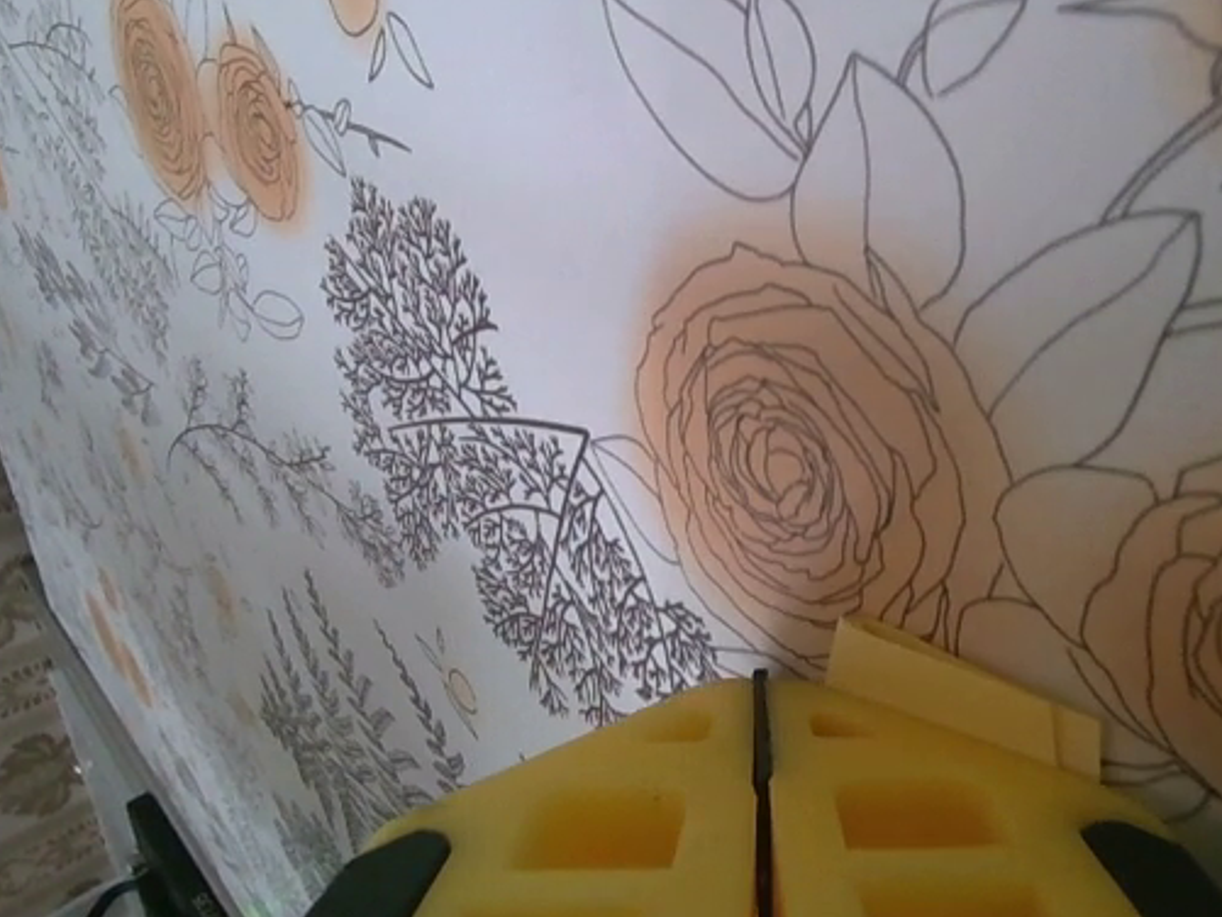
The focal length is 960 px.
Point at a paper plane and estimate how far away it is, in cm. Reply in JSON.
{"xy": [940, 679], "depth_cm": 7.6}
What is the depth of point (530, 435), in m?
0.111
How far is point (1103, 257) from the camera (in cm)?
5.8
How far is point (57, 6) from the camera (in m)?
0.193
